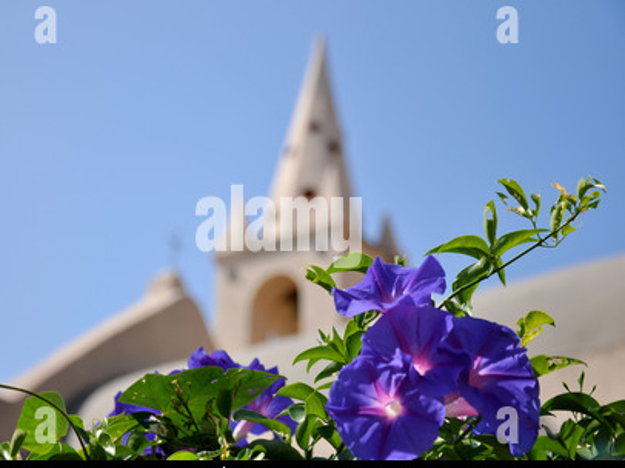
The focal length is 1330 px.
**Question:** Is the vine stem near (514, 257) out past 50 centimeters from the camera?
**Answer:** yes

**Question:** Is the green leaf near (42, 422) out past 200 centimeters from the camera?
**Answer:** no

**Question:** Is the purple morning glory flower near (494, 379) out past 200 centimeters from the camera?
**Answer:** no

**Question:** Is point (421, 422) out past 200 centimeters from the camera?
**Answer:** no

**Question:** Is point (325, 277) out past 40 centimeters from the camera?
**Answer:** yes

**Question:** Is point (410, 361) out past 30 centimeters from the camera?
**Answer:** yes

